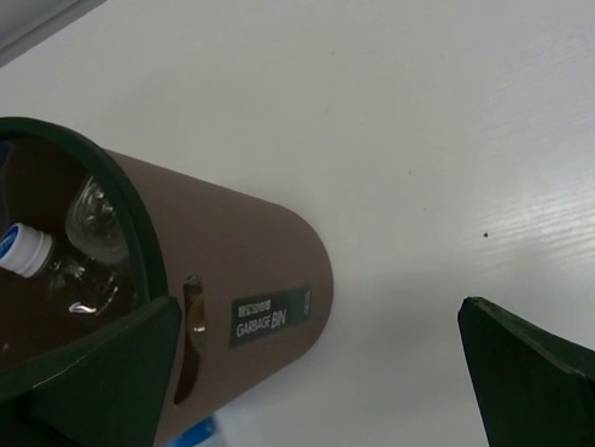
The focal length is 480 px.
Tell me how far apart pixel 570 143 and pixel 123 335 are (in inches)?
13.62

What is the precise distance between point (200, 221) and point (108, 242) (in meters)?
0.062

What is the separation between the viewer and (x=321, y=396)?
0.419 meters

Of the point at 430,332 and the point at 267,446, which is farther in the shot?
the point at 267,446

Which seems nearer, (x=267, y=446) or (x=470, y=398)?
(x=470, y=398)

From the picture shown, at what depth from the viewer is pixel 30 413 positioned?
76 millimetres

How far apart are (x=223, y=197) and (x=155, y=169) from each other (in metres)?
0.063

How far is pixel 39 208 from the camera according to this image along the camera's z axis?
0.305 m

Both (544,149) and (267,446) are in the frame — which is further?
(267,446)

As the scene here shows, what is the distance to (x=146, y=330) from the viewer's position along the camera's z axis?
0.404 ft

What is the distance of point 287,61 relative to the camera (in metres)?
0.452

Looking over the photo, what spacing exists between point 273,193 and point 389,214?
0.373 ft

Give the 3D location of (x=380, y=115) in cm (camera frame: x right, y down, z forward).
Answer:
(7.2, -9.3, 40.9)

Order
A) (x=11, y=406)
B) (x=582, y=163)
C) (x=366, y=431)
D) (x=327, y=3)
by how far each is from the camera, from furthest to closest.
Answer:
(x=327, y=3)
(x=366, y=431)
(x=582, y=163)
(x=11, y=406)

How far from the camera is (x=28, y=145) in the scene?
0.257 m

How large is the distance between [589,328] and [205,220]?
0.282m

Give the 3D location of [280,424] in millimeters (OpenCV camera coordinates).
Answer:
(-16, 187, 436)

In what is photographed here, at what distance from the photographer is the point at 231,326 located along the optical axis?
0.834ft

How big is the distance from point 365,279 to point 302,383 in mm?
113

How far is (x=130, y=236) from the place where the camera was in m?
0.200

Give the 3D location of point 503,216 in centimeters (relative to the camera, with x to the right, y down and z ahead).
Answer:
(16.0, -0.5, 35.9)

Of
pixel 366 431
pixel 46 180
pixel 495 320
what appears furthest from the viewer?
pixel 366 431

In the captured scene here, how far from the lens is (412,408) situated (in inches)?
15.08
